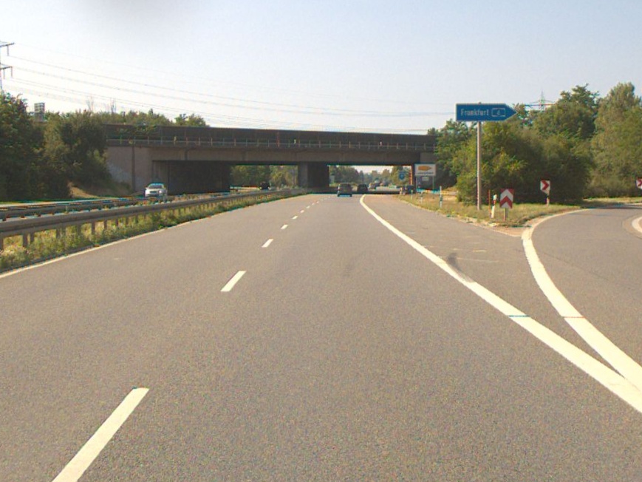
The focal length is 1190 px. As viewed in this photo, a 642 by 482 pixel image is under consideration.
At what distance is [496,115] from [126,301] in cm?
5311

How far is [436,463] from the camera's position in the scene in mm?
6661

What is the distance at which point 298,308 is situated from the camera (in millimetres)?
14684

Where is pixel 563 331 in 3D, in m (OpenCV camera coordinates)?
(2.56, 0.91, 12.64)

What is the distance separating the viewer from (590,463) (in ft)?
22.1

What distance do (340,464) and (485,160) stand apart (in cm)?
6939

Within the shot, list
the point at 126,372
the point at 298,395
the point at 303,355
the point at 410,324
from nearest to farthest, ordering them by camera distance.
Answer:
the point at 298,395 < the point at 126,372 < the point at 303,355 < the point at 410,324

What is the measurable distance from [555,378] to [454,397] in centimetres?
122

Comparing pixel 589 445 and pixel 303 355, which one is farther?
pixel 303 355

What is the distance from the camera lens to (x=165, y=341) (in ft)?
38.0

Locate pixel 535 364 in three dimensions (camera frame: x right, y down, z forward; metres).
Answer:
(1.85, 1.02, 10.33)

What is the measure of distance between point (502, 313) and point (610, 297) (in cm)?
280

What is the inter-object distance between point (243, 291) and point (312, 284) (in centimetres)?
170

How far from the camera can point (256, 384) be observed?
30.7ft

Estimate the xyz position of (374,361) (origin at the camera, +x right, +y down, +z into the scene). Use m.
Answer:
(0.47, 1.00, 10.50)

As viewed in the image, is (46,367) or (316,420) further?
(46,367)

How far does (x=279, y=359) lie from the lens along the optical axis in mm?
10526

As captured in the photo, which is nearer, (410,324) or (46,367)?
(46,367)

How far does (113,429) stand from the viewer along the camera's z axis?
7.46m

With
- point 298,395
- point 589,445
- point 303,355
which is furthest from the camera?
point 303,355

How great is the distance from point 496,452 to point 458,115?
60411 millimetres

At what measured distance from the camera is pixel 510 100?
217 feet

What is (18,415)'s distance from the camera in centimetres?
797
